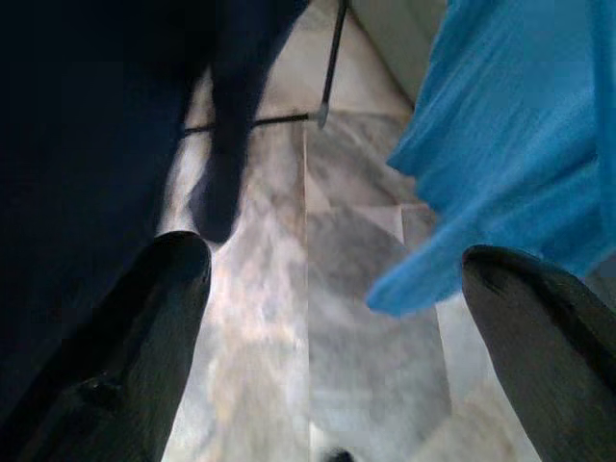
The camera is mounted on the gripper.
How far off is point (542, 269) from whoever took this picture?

7.6 cm

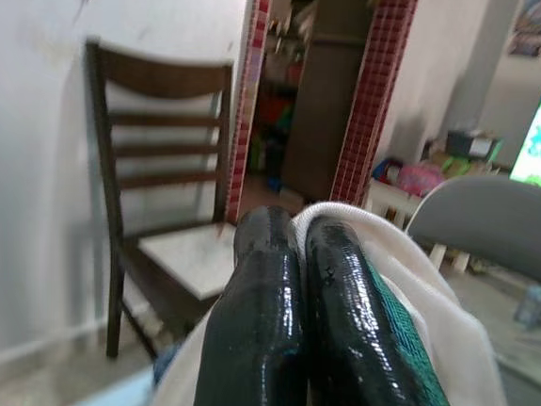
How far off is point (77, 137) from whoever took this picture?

88.9 cm

